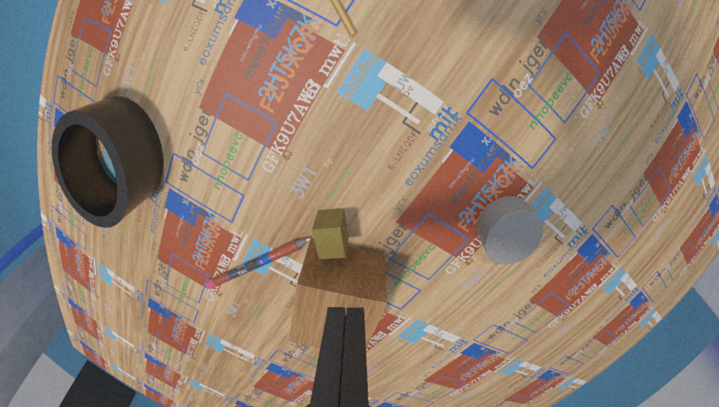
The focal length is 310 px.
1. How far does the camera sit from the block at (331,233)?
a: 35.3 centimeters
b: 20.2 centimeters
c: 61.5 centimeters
b
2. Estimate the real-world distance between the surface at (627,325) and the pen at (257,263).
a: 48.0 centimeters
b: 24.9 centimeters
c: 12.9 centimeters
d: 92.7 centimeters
a
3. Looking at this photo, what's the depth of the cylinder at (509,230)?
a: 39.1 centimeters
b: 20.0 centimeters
b
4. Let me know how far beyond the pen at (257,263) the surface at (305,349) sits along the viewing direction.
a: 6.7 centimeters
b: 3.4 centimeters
a
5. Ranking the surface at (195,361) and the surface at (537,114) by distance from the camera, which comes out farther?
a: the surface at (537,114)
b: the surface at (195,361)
b
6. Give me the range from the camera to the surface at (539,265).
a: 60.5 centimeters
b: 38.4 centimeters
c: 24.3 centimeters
c
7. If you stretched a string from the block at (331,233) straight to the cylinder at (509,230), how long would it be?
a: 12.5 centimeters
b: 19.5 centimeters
a
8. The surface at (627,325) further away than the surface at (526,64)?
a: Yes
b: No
a
